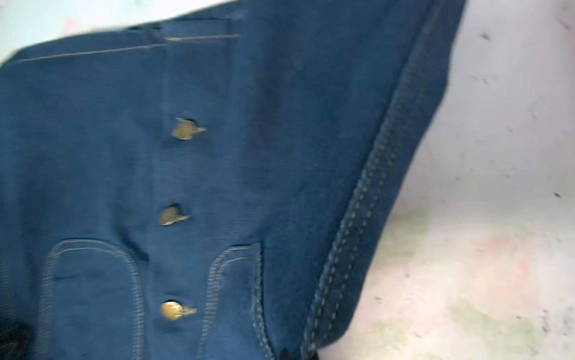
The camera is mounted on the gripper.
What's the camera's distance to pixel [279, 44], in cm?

Approximately 18.8 cm.

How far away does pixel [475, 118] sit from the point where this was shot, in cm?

I'd estimate 18.1 cm.

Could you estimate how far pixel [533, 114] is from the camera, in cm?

Depth: 17.1 cm.

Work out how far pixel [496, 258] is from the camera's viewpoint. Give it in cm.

The camera is 16.4 cm from pixel [496, 258].

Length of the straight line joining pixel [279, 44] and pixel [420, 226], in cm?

I'd say 14.8 cm.

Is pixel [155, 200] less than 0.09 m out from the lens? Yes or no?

No

